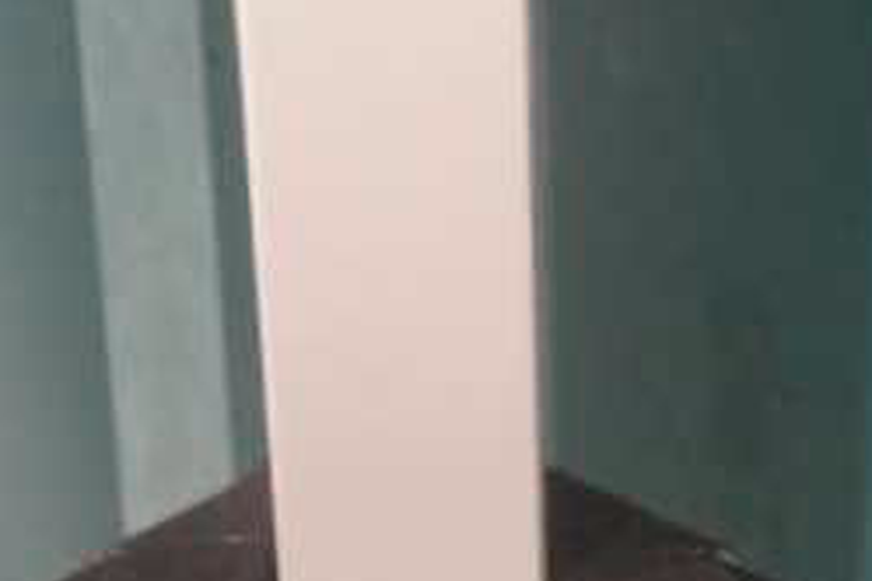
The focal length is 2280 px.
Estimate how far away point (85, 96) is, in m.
0.221
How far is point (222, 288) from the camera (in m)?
0.228
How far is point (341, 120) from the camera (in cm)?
11.6
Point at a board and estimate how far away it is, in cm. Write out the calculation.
Location: (386, 68)
Edge pixels: (265, 365), (538, 355)
Size in the image = sqrt((538 - 265)^2 + (365 - 355)^2) = 273 px
Actual size ≈ 1.4 cm
Depth = focal length * actual size / size in the image = 2280 * 1.4 / 273 = 11.7 cm
